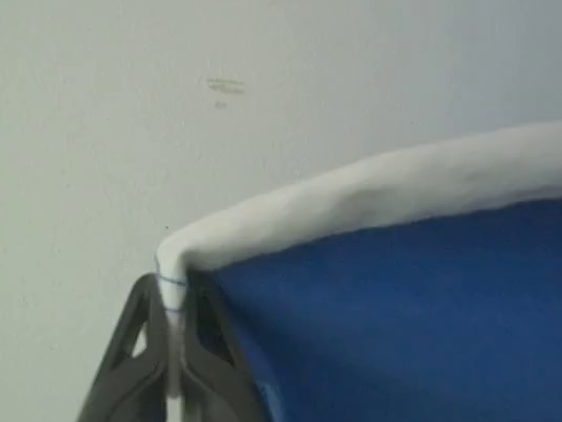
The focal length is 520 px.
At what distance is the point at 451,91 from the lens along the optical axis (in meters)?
0.203

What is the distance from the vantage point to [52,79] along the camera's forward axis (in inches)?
6.65

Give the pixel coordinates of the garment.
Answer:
(518, 395)

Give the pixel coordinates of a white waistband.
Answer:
[466,174]

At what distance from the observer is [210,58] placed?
0.181 meters

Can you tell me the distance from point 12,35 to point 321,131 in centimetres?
11.4

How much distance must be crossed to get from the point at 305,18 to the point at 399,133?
0.054m

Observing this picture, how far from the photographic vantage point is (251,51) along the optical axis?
0.184 meters

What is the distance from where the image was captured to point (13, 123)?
0.167 metres

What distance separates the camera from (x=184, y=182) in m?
0.184

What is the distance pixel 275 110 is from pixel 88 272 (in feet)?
0.295

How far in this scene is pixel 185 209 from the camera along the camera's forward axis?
18.5 centimetres

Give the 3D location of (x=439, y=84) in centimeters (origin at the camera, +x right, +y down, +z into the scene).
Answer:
(5.7, -4.6, 20.2)

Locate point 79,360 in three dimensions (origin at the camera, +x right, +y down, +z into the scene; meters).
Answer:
(-0.075, 0.056, 0.183)

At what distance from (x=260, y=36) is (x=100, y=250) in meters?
0.096

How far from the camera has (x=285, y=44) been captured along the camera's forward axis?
0.187 meters
